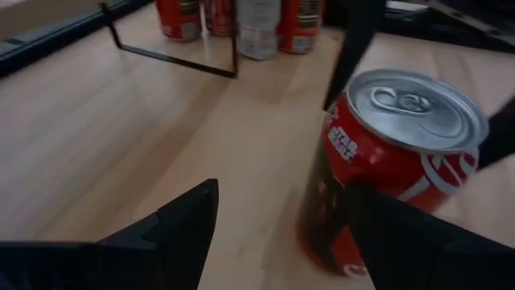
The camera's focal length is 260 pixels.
Question: how much distance between gripper fingers and the red can at [298, 18]
Report lengths in meters. Leave out the unit.
Answer: 0.306

